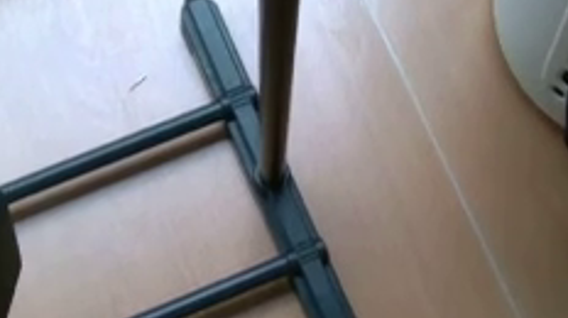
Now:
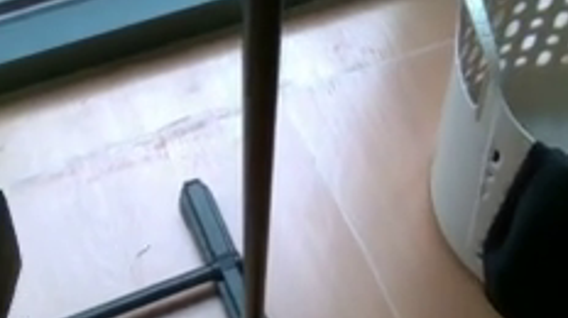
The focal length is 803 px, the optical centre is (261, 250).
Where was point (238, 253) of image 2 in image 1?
[253, 86]
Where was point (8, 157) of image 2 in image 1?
out of view
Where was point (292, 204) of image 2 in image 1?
[319, 23]
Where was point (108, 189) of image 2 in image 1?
[93, 6]
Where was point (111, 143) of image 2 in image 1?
out of view
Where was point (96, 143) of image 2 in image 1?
out of view
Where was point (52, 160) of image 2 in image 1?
out of view
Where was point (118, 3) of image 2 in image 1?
out of view
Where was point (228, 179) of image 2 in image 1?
out of view
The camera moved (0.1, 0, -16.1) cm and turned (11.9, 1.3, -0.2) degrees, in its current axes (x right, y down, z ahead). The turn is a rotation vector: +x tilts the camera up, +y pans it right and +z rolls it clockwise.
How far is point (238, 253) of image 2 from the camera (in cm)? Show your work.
Same point in image 1: (253, 86)
Lens distortion: small
Without the rotation = (253, 86) rotated by (-11.9, -1.3, 0.2) degrees = (235, 255)
Shift in x = 235 − 238 = -3 px, too small to triangulate
Depth ≈ 96.8 cm
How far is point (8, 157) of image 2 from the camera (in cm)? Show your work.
Same point in image 1: out of view, so can't triangulate
Depth ≈ 101.5 cm
